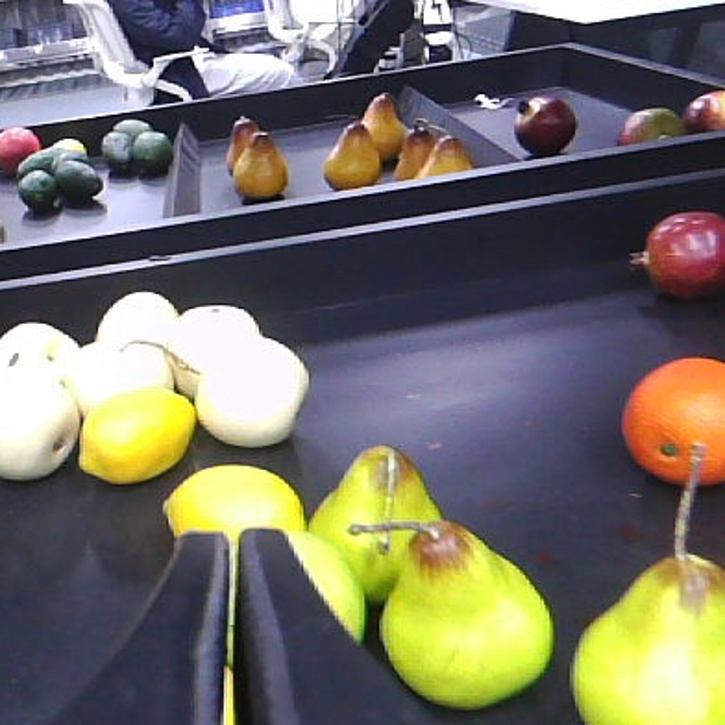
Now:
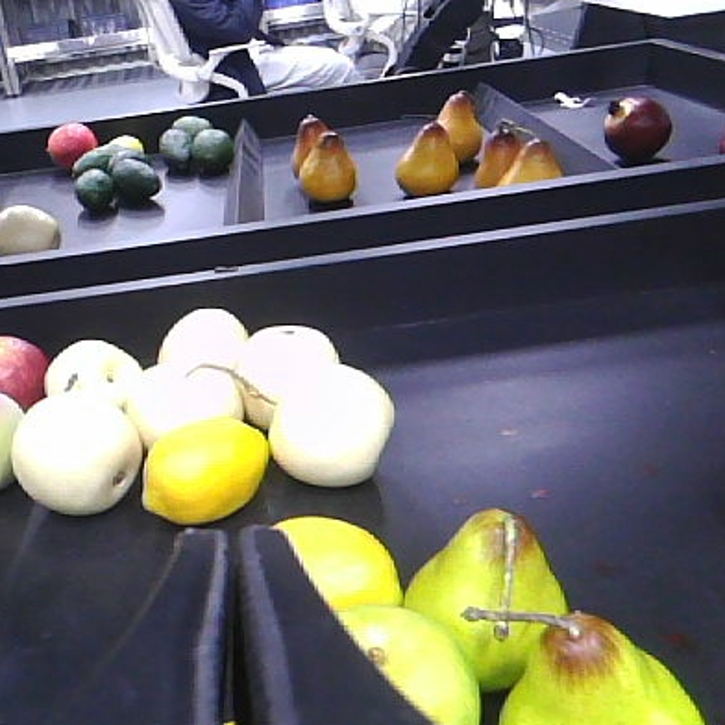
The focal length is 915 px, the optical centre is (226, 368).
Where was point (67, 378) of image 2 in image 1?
[9, 357]
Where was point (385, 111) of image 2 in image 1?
[318, 113]
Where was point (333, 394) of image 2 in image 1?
[254, 363]
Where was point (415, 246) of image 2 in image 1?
[336, 233]
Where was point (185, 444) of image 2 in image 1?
[119, 412]
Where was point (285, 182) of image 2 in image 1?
[222, 179]
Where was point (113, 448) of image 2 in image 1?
[53, 418]
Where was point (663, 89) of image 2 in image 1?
[574, 90]
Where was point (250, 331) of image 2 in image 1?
[180, 311]
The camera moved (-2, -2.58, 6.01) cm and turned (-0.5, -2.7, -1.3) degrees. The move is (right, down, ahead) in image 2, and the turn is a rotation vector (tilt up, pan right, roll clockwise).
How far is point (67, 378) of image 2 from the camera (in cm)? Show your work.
In image 1: (9, 357)
Lens distortion: small
With the camera's turn undone = (9, 357) rotated by (0.5, 2.7, 1.3) degrees = (54, 345)
Shift in y = 345 - 378 = -33 px
Pixels from centre = 345 - 368 = -23 px
Depth = (focal length * move down - pixels from centre * move ahead) / shift = (915 * (-2.58) - (-23) * 6.01) / (-33) = (-2360.7 - (-138.23)) / (-33) = -2222.47 / (-33) = 67.3 cm
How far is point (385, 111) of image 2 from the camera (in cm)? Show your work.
In image 1: (318, 113)
Lens distortion: small
With the camera's turn undone = (318, 113) rotated by (0.5, 2.7, 1.3) degrees = (368, 105)
Shift in x = 368 - 385 = -17 px
Pixels from centre = 368 - 226 = 142 px
Depth = (focal length * move right - pixels from centre * move ahead) / shift = (915 * (-2) - 142 * 6.01) / (-17) = (-1830 - 853.42) / (-17) = -2683.42 / (-17) = 157.8 cm
